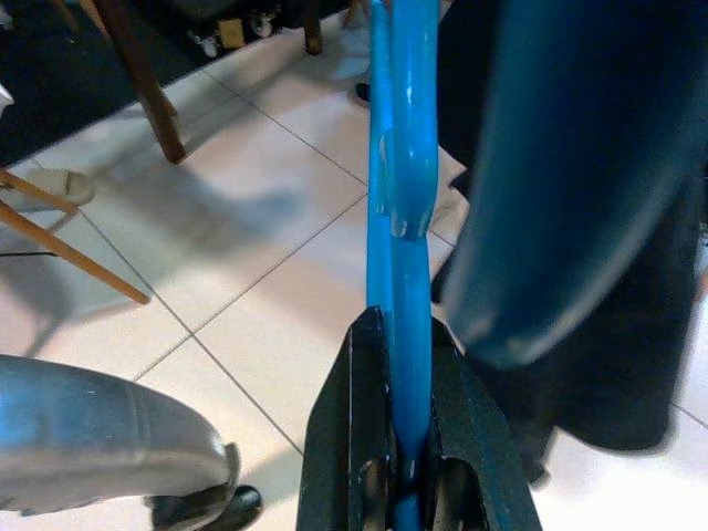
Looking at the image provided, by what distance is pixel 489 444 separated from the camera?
0.069 meters

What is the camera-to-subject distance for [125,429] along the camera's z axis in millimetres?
341

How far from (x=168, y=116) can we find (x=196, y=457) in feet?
3.014

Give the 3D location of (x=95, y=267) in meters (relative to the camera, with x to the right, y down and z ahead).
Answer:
(-0.505, 0.014, 0.890)

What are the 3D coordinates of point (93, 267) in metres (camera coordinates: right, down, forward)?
(-0.506, 0.014, 0.885)

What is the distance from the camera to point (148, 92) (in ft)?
3.311

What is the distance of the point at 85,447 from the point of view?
1.032ft

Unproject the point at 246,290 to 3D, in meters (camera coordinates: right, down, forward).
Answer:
(-0.238, 0.068, 1.013)

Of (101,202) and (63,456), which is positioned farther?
(101,202)

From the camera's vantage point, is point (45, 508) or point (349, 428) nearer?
point (349, 428)

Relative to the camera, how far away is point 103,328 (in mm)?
971

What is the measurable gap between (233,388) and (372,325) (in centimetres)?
87.4

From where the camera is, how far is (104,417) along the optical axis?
0.329 metres

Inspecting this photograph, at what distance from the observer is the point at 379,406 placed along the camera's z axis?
72 millimetres

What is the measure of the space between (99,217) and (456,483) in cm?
128.0

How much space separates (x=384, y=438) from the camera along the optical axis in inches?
2.65

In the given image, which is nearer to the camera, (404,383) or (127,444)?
(404,383)

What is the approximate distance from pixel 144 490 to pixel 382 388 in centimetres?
41.5

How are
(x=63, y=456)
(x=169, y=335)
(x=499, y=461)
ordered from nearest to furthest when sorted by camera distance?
1. (x=499, y=461)
2. (x=63, y=456)
3. (x=169, y=335)

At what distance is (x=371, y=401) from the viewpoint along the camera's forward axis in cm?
7.3

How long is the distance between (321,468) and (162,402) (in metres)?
0.374

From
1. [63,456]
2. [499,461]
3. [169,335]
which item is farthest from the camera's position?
[169,335]
